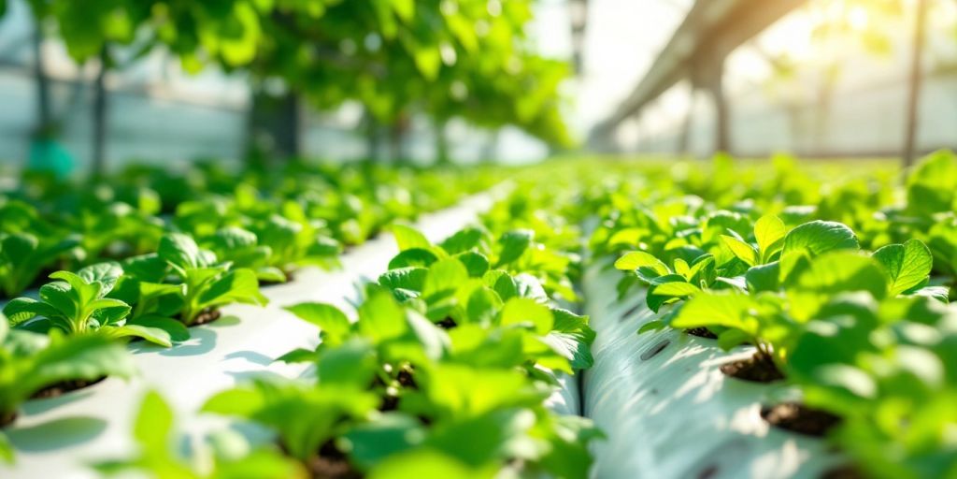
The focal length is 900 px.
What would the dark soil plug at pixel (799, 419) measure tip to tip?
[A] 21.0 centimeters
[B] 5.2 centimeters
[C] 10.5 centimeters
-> B
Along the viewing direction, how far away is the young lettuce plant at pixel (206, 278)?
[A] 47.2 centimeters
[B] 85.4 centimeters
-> B
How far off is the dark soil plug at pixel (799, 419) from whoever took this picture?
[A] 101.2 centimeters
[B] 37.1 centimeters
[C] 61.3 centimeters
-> C
